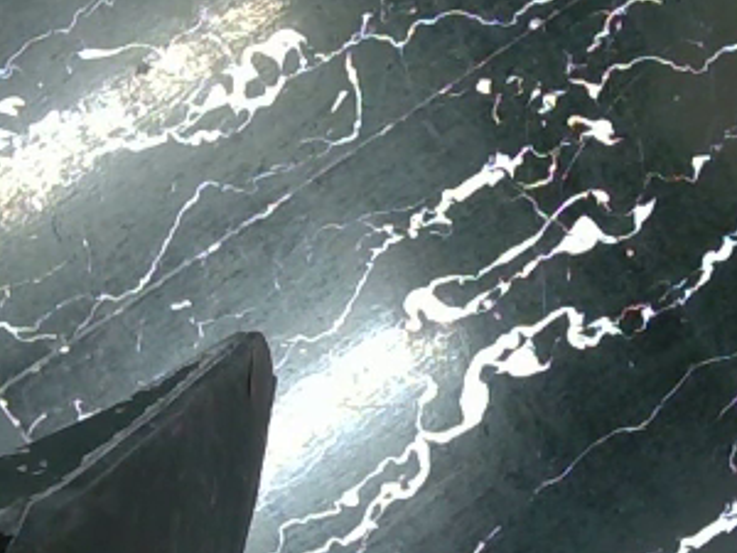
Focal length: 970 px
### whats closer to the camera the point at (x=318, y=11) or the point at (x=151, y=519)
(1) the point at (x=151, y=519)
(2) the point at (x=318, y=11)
(1) the point at (x=151, y=519)

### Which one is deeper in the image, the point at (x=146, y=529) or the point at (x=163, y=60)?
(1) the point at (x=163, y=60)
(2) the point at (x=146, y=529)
(1) the point at (x=163, y=60)

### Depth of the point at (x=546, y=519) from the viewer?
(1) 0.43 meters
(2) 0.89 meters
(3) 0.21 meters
(1) 0.43 meters

